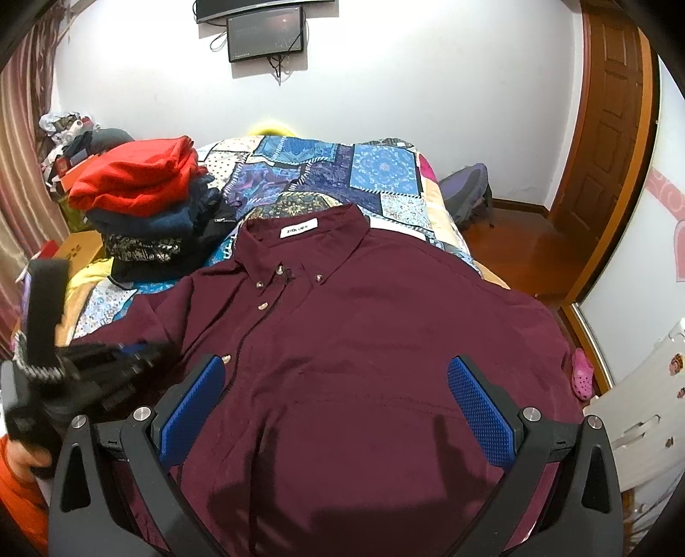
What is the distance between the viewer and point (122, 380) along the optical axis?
0.126 m

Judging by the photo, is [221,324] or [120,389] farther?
[221,324]

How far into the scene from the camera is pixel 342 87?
1.117 metres

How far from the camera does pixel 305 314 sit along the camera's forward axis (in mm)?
267

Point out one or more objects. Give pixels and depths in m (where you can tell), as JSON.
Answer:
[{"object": "pink shoe", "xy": [582, 378]}, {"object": "wooden door", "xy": [607, 142]}, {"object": "large maroon button-up shirt", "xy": [364, 334], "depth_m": 0.222}, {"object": "patchwork quilt", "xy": [334, 171], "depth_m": 0.670}]

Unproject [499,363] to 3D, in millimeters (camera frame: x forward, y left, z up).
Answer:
(206, -155, -74)

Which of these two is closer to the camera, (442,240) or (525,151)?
(442,240)

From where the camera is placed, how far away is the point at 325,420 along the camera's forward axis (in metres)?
0.160

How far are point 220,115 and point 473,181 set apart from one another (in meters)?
1.461

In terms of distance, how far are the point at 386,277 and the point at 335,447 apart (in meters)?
0.199

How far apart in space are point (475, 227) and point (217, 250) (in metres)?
1.475

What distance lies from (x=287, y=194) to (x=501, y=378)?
0.464 meters

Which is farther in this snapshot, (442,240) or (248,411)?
(442,240)

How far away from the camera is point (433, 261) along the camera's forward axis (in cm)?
31.5

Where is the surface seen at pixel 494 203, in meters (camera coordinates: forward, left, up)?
(1.620, -1.166, 0.594)

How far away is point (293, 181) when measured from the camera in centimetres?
56.6

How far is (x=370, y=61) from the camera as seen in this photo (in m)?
1.009

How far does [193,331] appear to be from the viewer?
0.926 ft
